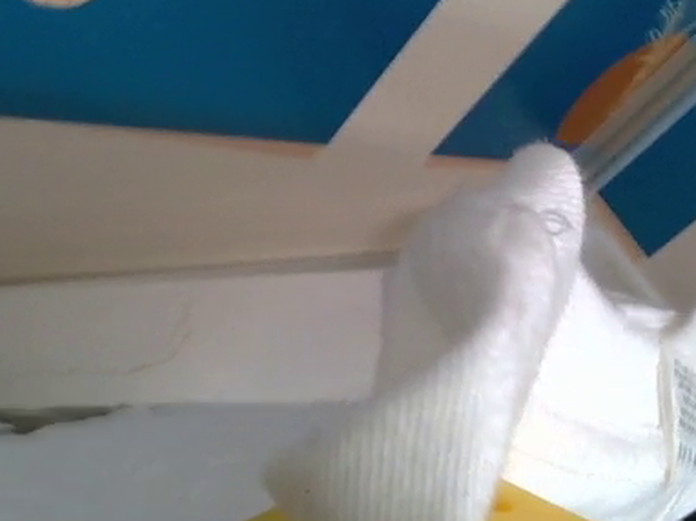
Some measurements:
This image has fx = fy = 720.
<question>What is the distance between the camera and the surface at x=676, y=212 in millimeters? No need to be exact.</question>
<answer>755 mm</answer>
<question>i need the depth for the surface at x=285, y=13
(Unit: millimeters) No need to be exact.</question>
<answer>399 mm</answer>
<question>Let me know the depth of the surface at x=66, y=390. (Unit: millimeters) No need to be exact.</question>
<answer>434 mm</answer>
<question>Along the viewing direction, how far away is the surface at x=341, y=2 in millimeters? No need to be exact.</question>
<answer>413 mm</answer>
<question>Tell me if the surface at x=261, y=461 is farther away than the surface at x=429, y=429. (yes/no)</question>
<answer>Yes</answer>
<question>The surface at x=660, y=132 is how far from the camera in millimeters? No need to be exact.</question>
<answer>759 mm</answer>
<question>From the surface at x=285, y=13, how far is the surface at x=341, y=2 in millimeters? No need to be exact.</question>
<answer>36 mm</answer>
